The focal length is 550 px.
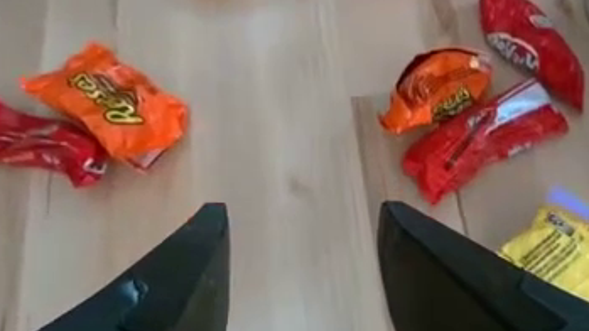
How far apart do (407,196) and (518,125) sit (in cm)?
6.3

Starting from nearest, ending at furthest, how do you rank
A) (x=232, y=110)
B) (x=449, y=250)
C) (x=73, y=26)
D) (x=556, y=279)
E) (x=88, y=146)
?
(x=449, y=250), (x=556, y=279), (x=88, y=146), (x=232, y=110), (x=73, y=26)

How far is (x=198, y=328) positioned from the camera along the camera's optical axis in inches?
2.84

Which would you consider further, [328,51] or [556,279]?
[328,51]

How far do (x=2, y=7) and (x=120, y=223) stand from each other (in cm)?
16.9

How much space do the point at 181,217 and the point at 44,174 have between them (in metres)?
0.081

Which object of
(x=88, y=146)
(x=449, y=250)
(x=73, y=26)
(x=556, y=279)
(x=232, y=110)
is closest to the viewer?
(x=449, y=250)

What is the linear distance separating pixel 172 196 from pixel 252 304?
2.70 inches

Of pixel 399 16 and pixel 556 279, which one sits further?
pixel 399 16

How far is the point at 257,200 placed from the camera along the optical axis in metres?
0.281

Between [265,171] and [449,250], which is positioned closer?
[449,250]

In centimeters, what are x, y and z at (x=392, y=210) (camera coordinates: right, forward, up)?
(1.8, 10.5, -0.8)

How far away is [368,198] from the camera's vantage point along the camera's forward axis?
10.95 inches

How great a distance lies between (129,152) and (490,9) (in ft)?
0.675

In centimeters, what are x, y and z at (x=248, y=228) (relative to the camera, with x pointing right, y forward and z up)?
(-2.3, 27.6, -3.1)

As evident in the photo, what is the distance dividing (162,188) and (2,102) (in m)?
0.113

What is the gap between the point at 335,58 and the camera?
30.7 cm

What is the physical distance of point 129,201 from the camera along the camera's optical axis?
283mm

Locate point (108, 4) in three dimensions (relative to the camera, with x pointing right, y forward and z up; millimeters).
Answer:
(-115, 329, 99)

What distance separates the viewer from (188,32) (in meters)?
0.319

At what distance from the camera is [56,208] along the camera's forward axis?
28.4 centimetres

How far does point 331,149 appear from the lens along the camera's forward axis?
11.35 inches

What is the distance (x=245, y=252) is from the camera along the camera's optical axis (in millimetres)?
272
